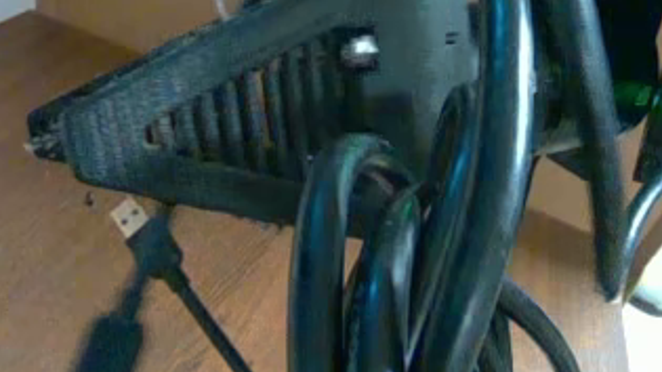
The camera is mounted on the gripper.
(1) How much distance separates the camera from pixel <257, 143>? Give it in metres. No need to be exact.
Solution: 0.15 metres
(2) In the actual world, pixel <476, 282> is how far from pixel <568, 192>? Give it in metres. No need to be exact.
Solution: 0.80 metres
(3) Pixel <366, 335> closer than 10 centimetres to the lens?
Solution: yep
